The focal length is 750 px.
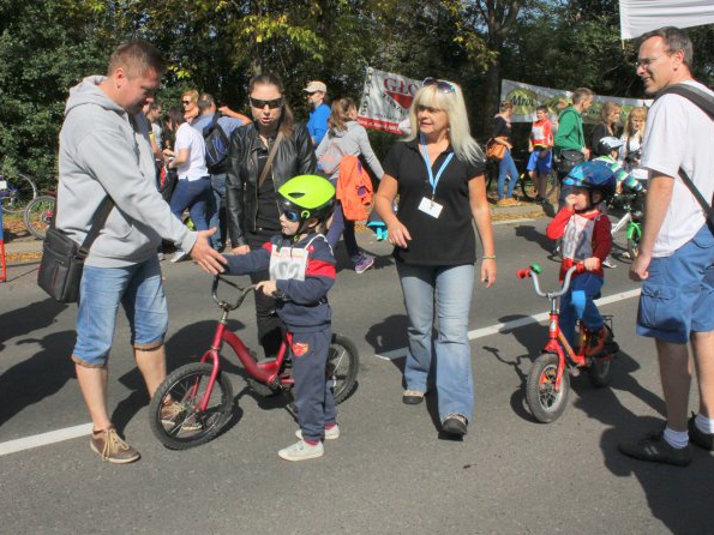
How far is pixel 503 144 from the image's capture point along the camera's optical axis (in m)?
14.1

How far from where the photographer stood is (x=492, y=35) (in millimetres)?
19914

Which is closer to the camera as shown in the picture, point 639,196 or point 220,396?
point 220,396

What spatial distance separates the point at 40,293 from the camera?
7.32 m

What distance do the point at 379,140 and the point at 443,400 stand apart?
15447 mm

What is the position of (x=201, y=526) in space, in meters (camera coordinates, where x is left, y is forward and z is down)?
(0.68, 3.28, 1.13)

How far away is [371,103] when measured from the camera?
14418mm

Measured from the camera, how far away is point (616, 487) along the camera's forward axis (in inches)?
145

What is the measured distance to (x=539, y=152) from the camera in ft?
45.5

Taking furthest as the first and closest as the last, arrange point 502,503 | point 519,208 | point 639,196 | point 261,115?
point 519,208 > point 639,196 > point 261,115 > point 502,503

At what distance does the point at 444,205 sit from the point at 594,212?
130 cm

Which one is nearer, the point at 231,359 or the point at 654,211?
the point at 654,211

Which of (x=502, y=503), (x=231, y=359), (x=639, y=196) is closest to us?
(x=502, y=503)

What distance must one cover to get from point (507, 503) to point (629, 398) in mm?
1717

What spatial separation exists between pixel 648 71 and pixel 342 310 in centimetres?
384

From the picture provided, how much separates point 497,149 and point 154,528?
11859 millimetres

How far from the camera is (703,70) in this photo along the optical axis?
88.7 ft

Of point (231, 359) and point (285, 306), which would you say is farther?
point (231, 359)

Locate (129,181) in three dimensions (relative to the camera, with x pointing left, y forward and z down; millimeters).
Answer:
(1052, 3450, -396)

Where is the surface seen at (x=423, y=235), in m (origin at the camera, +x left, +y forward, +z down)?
(-0.37, 4.16, -0.18)

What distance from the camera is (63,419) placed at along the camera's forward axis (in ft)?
14.3

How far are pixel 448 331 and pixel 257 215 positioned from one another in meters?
1.41

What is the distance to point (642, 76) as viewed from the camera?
3771 millimetres
